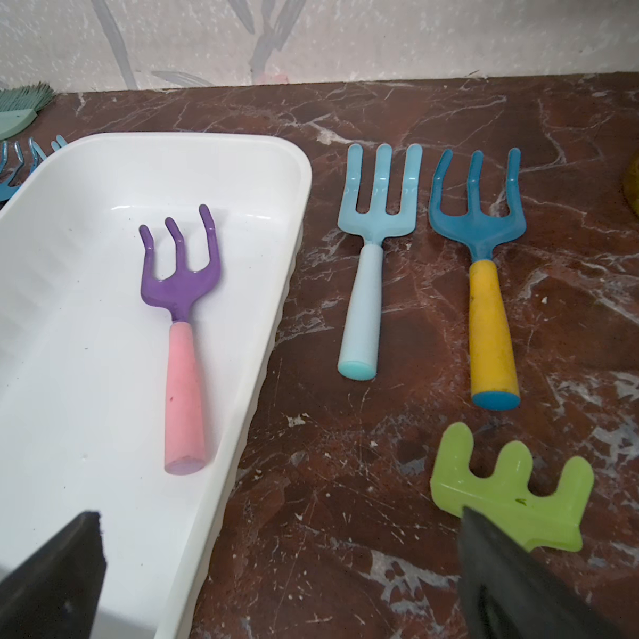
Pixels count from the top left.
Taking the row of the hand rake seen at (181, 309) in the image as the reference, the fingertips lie below it.
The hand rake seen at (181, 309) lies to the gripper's left.
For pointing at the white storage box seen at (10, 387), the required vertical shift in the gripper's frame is down.
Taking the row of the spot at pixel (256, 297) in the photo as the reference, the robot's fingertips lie below it.
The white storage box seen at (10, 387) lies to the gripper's left.
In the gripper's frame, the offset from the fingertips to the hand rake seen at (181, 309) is 0.079 m left, 0.033 m down and 0.199 m forward.
